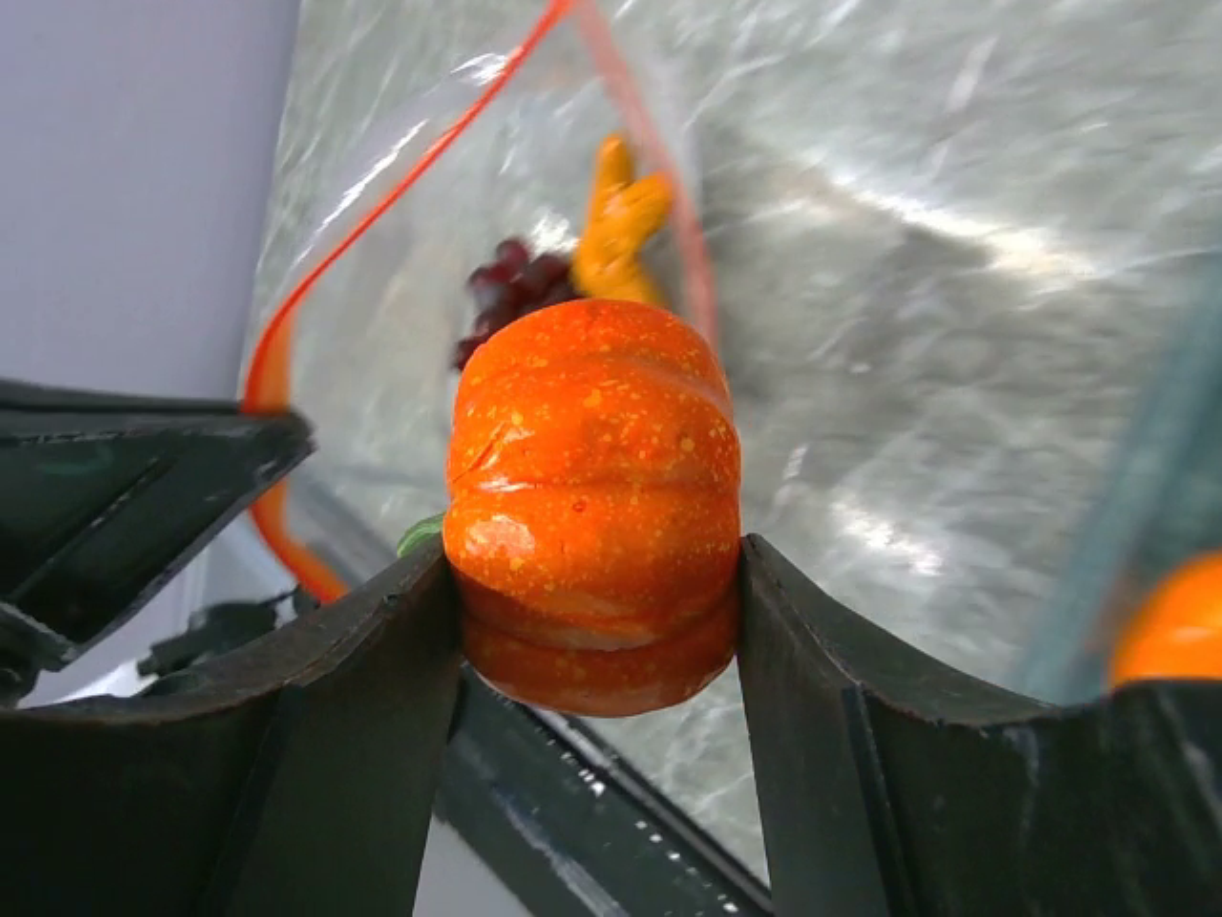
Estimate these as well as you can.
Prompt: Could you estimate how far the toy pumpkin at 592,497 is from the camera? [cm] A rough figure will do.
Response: 12 centimeters from the camera.

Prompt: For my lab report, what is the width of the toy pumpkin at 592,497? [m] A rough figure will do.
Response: I'd put it at 0.05 meters.

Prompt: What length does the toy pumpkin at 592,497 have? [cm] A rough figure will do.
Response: 7 centimeters end to end.

